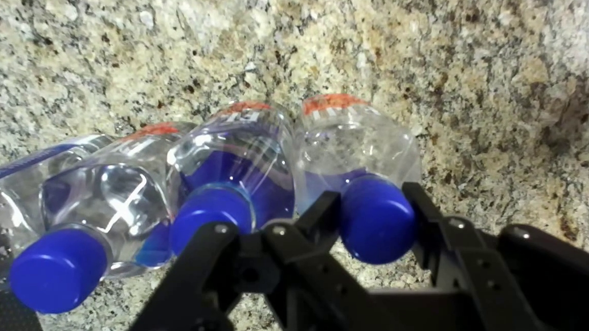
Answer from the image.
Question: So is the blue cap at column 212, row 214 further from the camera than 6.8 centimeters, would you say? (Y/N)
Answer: Y

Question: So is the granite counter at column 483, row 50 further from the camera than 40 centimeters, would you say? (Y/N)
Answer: N

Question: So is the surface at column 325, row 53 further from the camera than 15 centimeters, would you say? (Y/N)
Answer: Y

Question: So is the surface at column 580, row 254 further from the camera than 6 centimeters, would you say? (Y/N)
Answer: Y

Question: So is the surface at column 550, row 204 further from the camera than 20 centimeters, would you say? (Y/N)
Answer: Y

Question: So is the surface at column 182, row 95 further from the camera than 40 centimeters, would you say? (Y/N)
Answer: N

